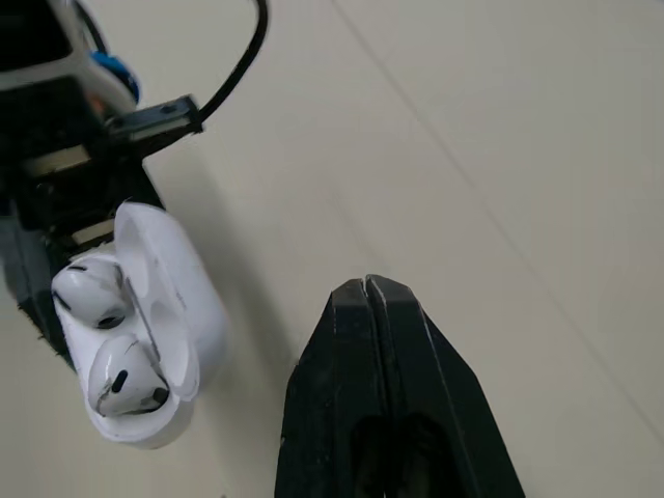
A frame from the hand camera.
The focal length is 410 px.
Question: From where this photo was taken, how far away is pixel column 116, row 182?
Answer: 6.0 inches

Question: Please verify whether the lens is less than 7 inches from the case seen at column 140, row 336. Return a boolean.
Answer: true

Question: Depth to pixel column 349, row 366, please.
Answer: 2.5 inches

Question: Please tell me the depth of pixel column 98, row 372 as seen from the camera.
Answer: 3.5 inches

Question: In this image, is pixel column 7, row 158 over 9 inches away from the camera? Return a boolean.
Answer: false

Question: Which would the camera see as farther away: pixel column 440, row 394 or pixel column 149, row 339?
Answer: pixel column 149, row 339

Question: Estimate depth: pixel column 461, row 159.
Answer: 12.8 inches

Question: In the actual world, pixel column 7, row 158 is how far from pixel column 98, row 372?
Answer: 3.4 inches

